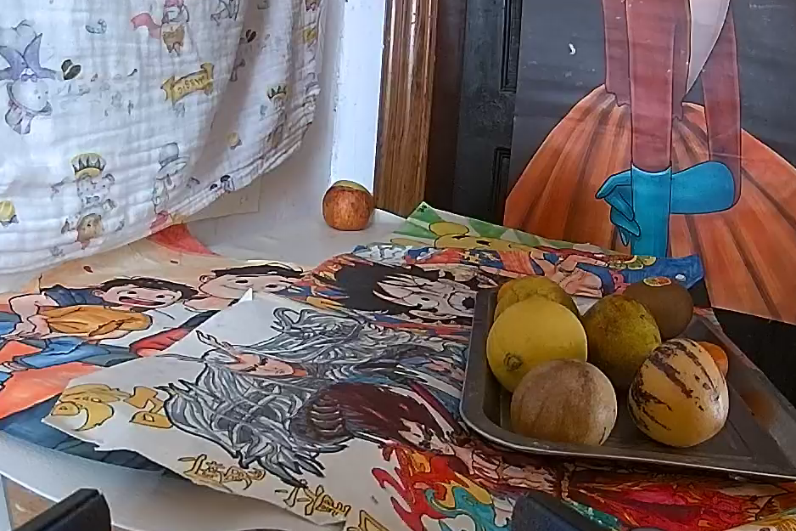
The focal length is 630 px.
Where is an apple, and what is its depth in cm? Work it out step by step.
Location: (350, 203)
Endpoints: (322, 206), (374, 206)
Span in the image = 374 - 322 = 52 px
Real span ≈ 6.6 cm
Distance = focal length · real span / span in the image = 630 · 6.6 / 52 = 80.0 cm
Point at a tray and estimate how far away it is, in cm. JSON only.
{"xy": [765, 437], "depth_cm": 27.9}
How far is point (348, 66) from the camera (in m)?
0.850
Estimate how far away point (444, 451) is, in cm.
25.4
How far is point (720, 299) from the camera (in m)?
0.922
